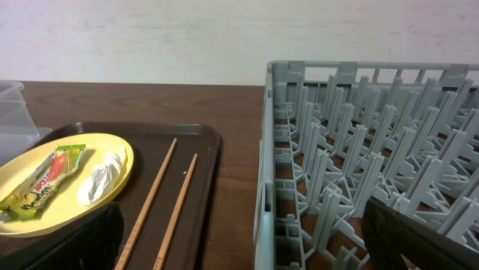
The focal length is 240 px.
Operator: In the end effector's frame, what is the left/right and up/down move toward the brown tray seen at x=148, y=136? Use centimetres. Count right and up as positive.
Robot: [-15.7, -10.8]
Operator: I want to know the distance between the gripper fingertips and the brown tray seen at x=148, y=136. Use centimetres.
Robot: 36.5
